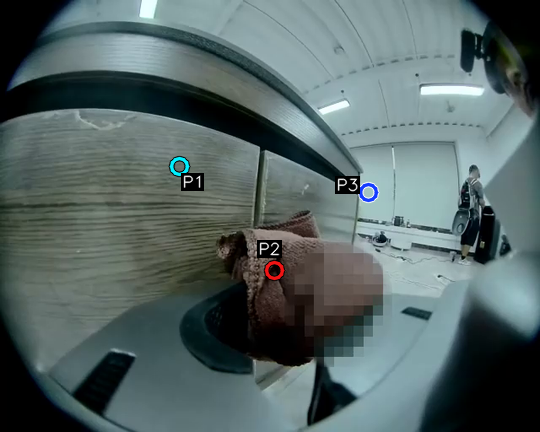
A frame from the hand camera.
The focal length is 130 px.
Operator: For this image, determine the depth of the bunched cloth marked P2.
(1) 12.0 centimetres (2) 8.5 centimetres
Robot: (2) 8.5 centimetres
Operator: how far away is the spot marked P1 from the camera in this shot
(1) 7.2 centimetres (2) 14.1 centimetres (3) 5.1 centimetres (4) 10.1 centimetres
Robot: (1) 7.2 centimetres
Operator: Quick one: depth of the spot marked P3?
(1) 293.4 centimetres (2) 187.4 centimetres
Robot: (1) 293.4 centimetres
